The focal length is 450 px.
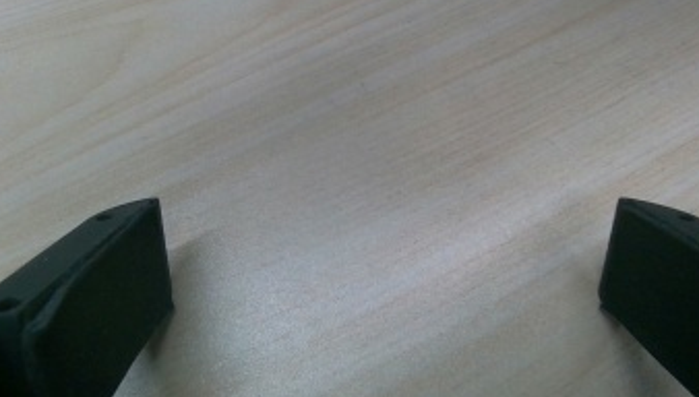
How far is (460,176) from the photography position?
122 millimetres

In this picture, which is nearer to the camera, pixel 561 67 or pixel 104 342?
pixel 104 342

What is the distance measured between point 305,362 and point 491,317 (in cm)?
4.5

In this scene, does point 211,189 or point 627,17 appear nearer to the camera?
point 211,189

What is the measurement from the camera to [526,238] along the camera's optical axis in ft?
0.380

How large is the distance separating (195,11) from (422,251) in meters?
0.106

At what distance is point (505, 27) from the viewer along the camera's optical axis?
0.144 metres

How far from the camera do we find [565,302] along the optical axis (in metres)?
0.110

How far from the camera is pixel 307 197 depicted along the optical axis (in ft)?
0.390

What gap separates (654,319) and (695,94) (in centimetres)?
9.0

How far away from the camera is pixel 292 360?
103 millimetres

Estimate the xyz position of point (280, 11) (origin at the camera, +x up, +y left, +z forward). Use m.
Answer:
(0.061, 0.023, 0.145)

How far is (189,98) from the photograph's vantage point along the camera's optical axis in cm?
13.1

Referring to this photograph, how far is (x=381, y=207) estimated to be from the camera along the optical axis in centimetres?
11.8

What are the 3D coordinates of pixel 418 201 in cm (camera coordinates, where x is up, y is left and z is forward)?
(-0.1, -1.8, 11.9)

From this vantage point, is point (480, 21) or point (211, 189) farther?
point (480, 21)

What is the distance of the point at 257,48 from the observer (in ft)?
0.454

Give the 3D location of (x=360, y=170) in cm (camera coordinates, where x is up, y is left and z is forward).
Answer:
(0.8, -0.3, 12.2)

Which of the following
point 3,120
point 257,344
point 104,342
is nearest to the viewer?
point 104,342

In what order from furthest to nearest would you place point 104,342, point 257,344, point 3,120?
point 3,120
point 257,344
point 104,342

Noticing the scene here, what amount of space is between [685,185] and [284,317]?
112 mm

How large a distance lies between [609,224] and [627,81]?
0.048 meters

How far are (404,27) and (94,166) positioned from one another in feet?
0.333
